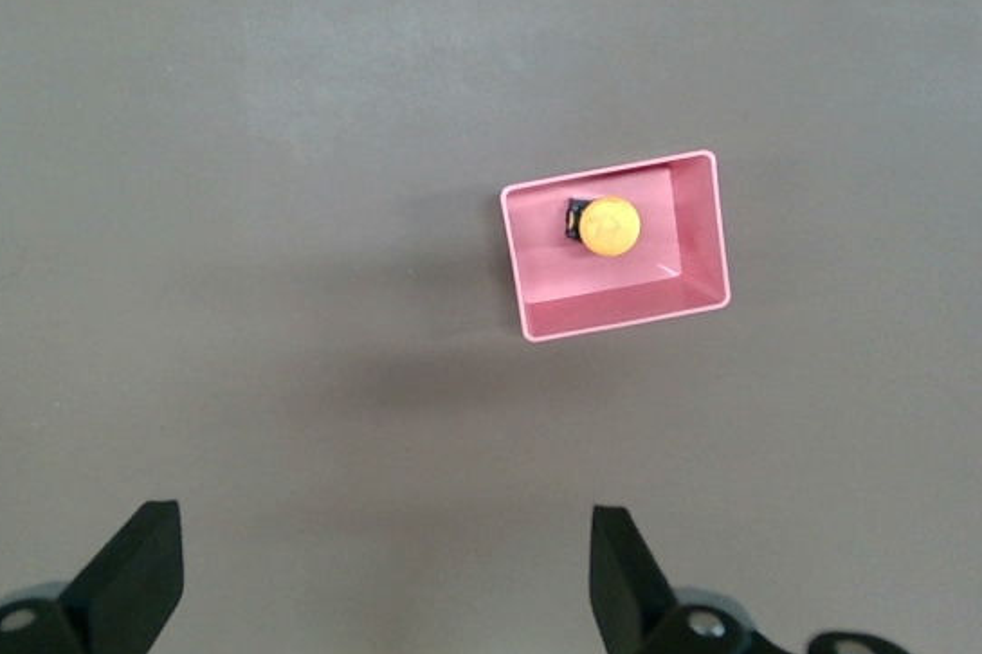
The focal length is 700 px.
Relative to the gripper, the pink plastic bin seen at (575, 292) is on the right.
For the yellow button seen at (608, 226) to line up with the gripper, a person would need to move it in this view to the left.
